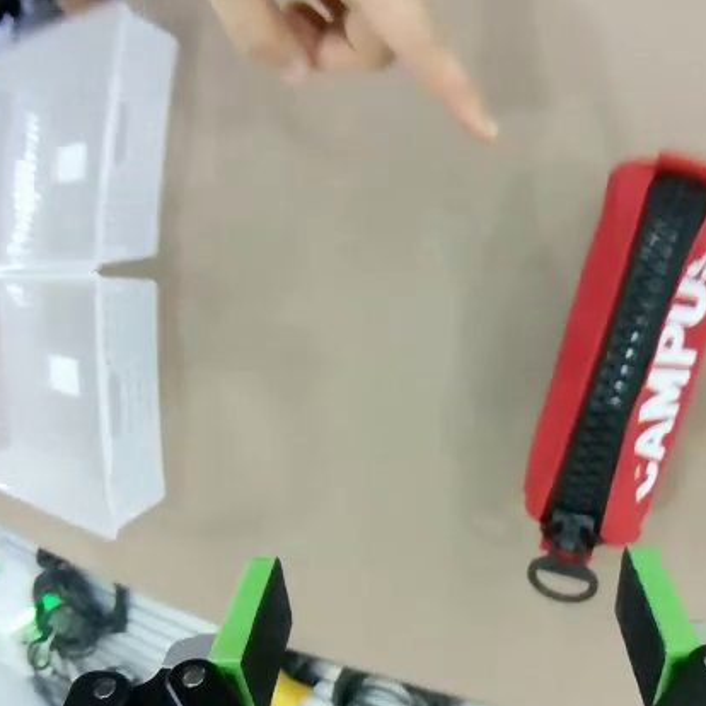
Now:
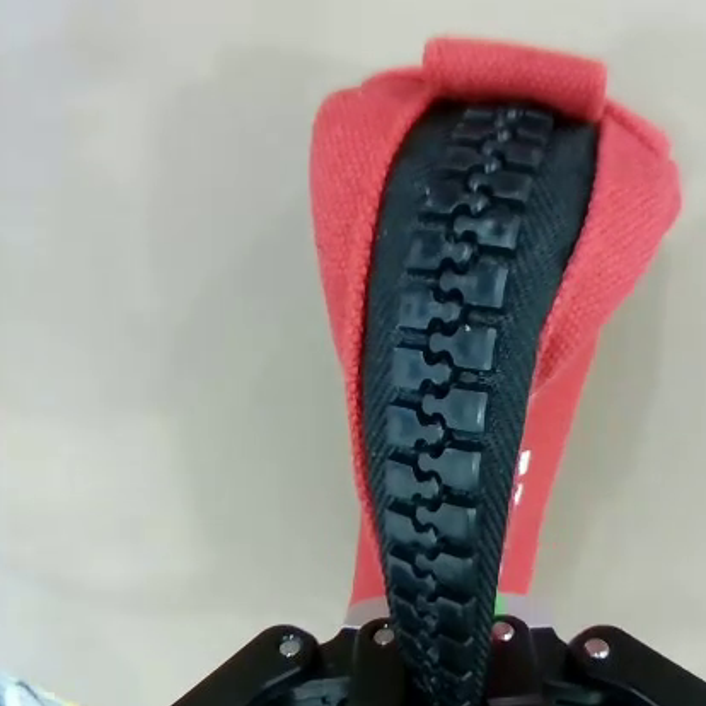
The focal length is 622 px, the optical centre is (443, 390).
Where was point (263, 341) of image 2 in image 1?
[489, 319]
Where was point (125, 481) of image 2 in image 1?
[379, 418]
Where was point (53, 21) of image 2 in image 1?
[364, 130]
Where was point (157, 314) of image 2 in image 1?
[424, 303]
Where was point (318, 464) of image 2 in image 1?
[515, 396]
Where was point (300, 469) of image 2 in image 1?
[504, 400]
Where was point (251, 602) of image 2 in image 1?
[454, 508]
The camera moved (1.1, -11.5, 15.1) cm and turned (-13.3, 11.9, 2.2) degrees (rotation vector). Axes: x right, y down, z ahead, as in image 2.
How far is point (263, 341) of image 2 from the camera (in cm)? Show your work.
In image 1: (489, 319)
Lens distortion: small
With the camera's turn undone = (489, 319) rotated by (13.3, -11.9, -2.2) degrees = (352, 165)
Disparity in y = 165 - 341 = -176 px
Pixels from centre = 165 - 390 = -225 px
Depth = (focal length * move down - pixels from centre * move ahead) / disparity = (622 * (-11.5) - (-225) * 15.1) / (-176) = (-7153 - (-3397.5)) / (-176) = -3755.5 / (-176) = 21.3 cm
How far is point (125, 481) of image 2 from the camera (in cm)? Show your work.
In image 1: (379, 418)
Lens distortion: too large to triangulate
Depth by eye ~ 25.1 cm
